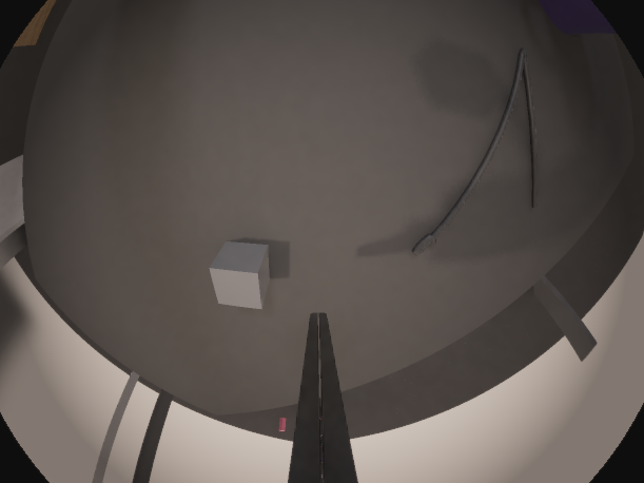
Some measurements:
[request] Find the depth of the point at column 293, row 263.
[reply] The camera is 170 millimetres from the point at column 293, row 263.
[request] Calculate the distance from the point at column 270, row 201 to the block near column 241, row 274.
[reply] roughly 51 millimetres
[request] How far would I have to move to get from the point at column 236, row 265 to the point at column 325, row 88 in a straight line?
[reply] Approximately 121 millimetres.
